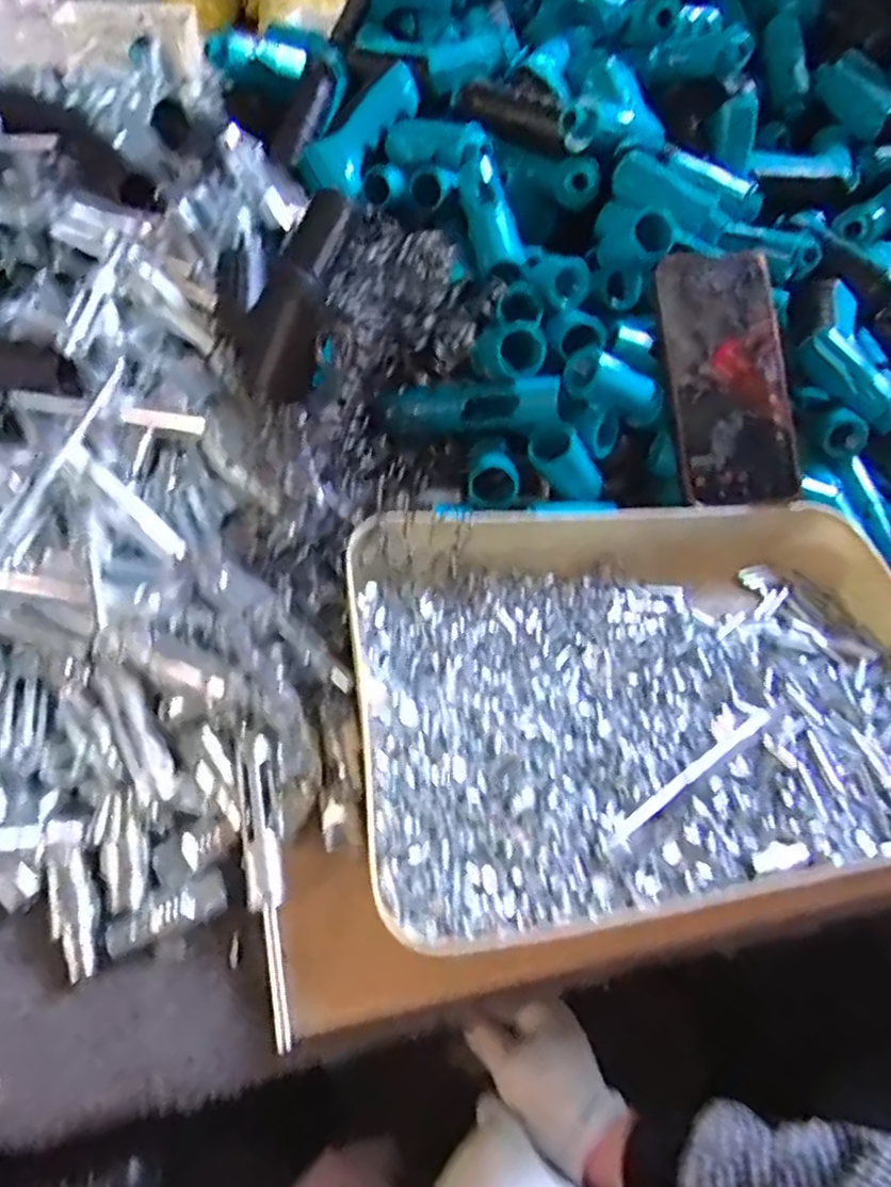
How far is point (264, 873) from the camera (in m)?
0.335
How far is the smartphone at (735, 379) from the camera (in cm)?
46.9
